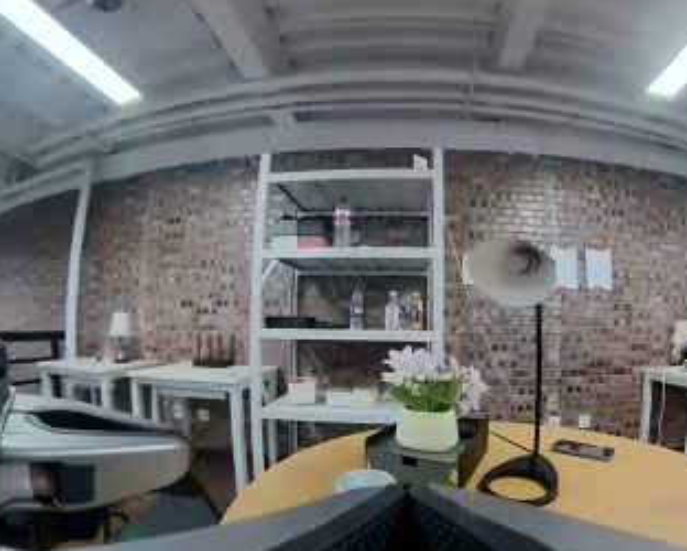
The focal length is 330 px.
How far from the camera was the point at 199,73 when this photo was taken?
2.462m

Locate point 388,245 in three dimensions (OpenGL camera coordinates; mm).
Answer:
(305, 208, -2280)

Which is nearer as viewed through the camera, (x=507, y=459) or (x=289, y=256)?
(x=507, y=459)

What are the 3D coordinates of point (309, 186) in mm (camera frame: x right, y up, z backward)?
(-199, 507, -1914)

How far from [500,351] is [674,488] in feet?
5.621

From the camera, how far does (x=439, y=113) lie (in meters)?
2.337

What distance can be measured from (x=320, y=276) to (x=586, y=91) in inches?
84.61

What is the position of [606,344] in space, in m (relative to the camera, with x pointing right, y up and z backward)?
(1.826, -0.446, -1.836)

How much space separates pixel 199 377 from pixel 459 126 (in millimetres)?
2432

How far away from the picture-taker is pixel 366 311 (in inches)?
87.55

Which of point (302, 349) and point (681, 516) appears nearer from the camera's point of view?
point (681, 516)

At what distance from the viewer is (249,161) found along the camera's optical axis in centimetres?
259.7

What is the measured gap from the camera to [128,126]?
8.145 feet

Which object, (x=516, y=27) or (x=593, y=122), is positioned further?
(x=593, y=122)

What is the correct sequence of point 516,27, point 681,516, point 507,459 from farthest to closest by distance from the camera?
point 516,27
point 507,459
point 681,516

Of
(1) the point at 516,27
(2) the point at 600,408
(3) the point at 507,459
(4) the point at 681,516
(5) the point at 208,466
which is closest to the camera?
(4) the point at 681,516

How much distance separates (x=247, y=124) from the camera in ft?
8.805

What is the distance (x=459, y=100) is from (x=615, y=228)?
1464mm

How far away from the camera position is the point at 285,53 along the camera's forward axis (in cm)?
223.2

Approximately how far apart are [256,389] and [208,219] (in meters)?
1.502

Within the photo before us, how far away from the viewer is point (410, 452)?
55.5cm

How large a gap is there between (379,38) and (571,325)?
93.25 inches

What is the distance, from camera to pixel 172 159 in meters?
2.768
